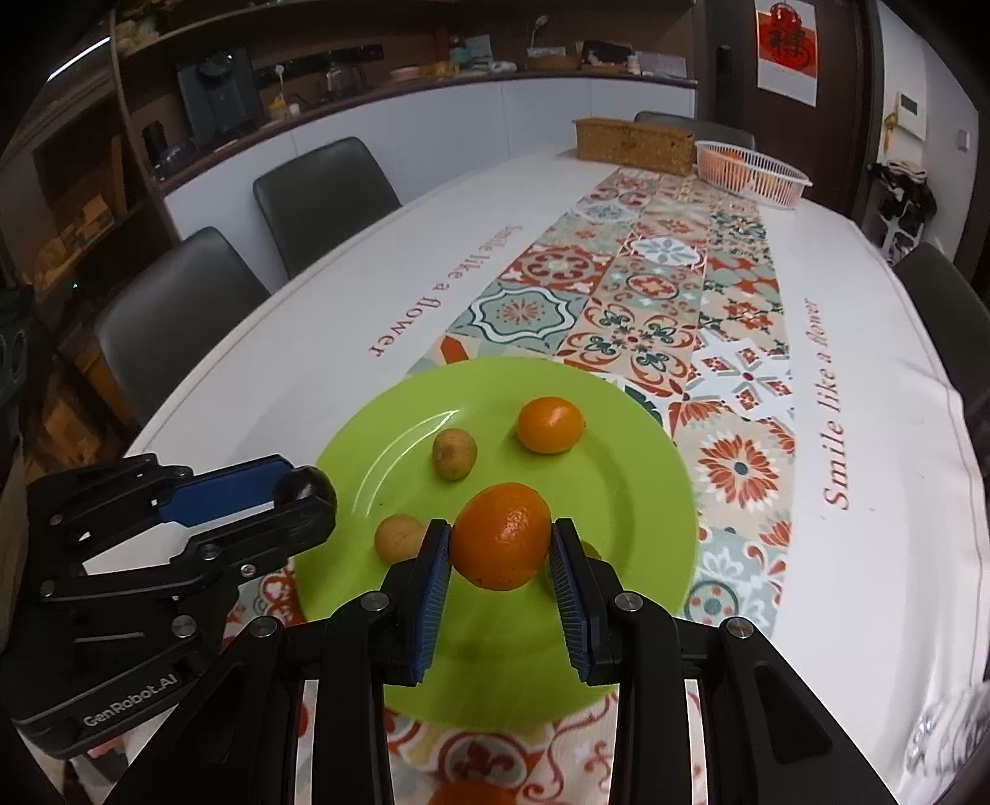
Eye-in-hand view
* **width (the large orange seen at (500,537)) (metres):** 0.029
* **deeper of the wicker box seen at (661,149) and the white basket:** wicker box
* **farther target (the lime-green plate, the large orange seen at (500,537)):** lime-green plate
